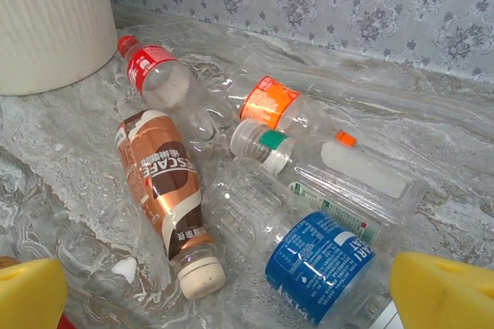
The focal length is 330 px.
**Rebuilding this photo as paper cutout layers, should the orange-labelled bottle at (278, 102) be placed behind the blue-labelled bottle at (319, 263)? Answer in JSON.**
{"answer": "yes"}

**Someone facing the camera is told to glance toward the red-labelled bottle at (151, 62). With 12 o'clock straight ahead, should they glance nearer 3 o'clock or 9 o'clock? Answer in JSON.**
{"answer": "3 o'clock"}

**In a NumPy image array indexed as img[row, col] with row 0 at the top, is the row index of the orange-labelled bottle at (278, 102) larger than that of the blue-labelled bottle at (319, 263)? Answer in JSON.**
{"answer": "no"}

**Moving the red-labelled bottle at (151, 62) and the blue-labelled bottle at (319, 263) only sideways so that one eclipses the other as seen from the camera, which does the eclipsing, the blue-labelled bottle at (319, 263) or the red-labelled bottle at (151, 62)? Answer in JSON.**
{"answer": "the blue-labelled bottle"}

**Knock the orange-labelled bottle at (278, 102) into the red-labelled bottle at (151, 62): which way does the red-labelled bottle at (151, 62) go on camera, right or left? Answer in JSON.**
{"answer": "left"}

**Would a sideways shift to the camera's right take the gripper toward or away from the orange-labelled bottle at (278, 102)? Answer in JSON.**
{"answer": "toward"}

